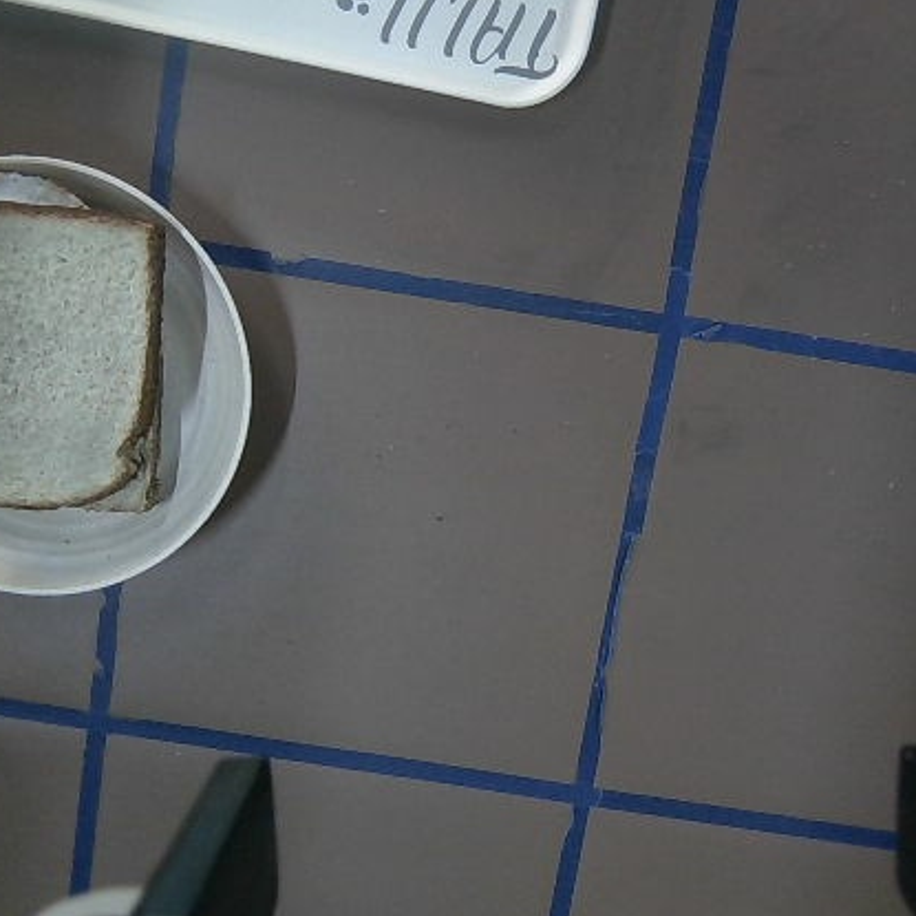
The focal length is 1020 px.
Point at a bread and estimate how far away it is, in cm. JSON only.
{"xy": [29, 303], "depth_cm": 44.4}
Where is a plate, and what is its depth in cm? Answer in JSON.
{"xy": [36, 552], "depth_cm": 49.5}
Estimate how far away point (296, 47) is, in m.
0.464
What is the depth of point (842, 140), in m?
0.471
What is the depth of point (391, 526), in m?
0.499
